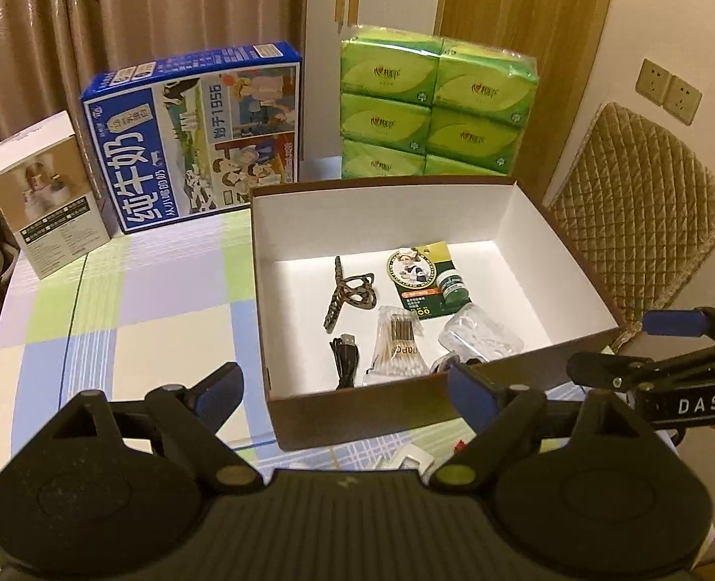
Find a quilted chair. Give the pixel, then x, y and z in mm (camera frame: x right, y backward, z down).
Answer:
[641,208], at (642, -647, -176)

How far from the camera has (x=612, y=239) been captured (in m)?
0.733

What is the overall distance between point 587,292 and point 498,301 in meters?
0.128

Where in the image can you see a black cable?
(347, 359)

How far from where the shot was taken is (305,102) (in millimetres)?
1325

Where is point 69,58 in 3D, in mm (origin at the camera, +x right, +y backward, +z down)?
(-939, -760, -748)

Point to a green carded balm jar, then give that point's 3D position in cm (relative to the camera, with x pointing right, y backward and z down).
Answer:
[427,281], at (8.9, -47.0, -1.1)

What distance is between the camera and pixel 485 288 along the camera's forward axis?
47.3 cm

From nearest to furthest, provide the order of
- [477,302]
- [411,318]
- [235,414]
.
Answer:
[235,414] → [411,318] → [477,302]

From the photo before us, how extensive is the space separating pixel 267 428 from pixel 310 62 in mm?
1251

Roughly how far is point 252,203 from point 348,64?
24.4cm

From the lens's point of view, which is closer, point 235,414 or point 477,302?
point 235,414

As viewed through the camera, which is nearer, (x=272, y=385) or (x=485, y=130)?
(x=272, y=385)

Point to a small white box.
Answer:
[47,193]

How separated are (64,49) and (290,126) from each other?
41.43 inches

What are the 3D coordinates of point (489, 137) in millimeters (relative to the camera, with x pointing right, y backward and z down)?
(186, -471, -213)

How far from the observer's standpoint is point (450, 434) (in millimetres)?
347

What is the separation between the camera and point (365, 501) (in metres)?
0.055

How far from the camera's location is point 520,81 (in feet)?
1.279

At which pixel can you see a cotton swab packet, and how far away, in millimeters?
(397,347), 374 millimeters

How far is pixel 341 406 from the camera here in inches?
10.11

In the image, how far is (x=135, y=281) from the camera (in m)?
0.424

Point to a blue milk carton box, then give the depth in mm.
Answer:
(193, 139), 413 mm
